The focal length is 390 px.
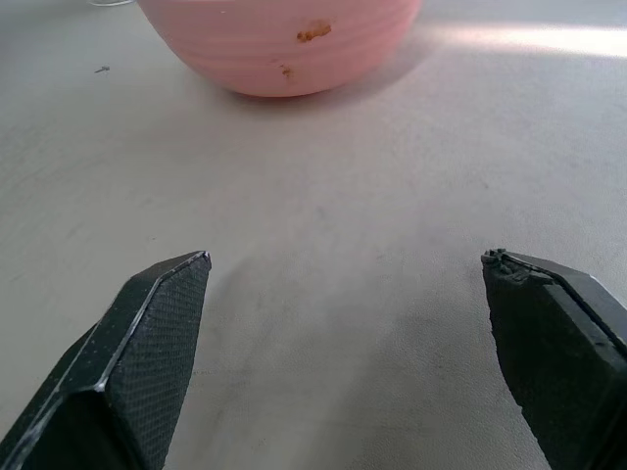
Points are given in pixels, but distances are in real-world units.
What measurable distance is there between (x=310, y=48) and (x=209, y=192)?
6.4cm

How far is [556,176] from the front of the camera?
0.13 meters

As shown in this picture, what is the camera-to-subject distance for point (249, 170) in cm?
15.2

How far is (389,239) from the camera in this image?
0.410 feet

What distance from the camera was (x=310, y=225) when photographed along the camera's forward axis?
0.13 metres

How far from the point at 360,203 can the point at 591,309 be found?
0.266 ft

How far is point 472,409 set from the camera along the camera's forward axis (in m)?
0.09

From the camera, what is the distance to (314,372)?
0.10m

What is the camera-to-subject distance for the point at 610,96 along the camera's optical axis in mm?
154

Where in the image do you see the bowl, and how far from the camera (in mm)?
[278, 43], 133 mm

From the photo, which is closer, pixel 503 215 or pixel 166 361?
pixel 166 361

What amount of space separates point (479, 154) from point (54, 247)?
161 millimetres

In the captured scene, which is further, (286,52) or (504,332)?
(286,52)

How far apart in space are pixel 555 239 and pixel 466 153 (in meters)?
0.04

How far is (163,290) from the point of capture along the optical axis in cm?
7.4

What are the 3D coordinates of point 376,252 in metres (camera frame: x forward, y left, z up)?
(0.122, -0.021, -0.005)

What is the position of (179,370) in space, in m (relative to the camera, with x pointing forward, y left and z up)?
(0.078, 0.026, -0.028)

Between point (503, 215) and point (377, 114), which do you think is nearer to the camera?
point (503, 215)
